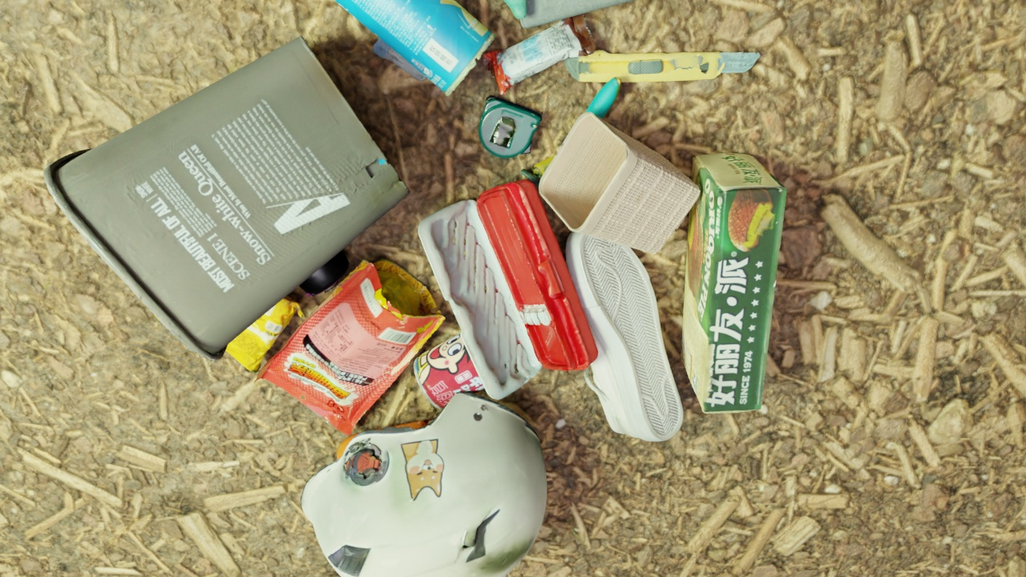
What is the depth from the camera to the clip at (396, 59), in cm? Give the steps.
Edge pixels: (374, 43), (423, 80)
True size across the view ≈ 5.7 cm
Apparent size = sqrt((423 - 374)^2 + (80 - 43)^2) = 61 px
Focal length ≈ 740 px
Depth = focal length * true size / apparent size = 740 * 5.7 / 61 = 69.1 cm
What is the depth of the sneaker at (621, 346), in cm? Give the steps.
Edge pixels: (596, 238), (645, 440)
True size across the view ≈ 22.3 cm
Apparent size = sqrt((645 - 596)^2 + (440 - 238)^2) = 208 px
Depth = focal length * true size / apparent size = 740 * 22.3 / 208 = 79.3 cm
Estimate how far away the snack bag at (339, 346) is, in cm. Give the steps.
Edge pixels: (412, 275), (303, 404)
True size across the view ≈ 18.4 cm
Apparent size = sqrt((412 - 303)^2 + (404 - 275)^2) = 169 px
Depth = focal length * true size / apparent size = 740 * 18.4 / 169 = 80.6 cm
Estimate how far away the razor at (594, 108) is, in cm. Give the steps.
Edge pixels: (620, 83), (527, 180)
True size across the view ≈ 12.9 cm
Apparent size = sqrt((620 - 527)^2 + (180 - 83)^2) = 134 px
Depth = focal length * true size / apparent size = 740 * 12.9 / 134 = 71.2 cm
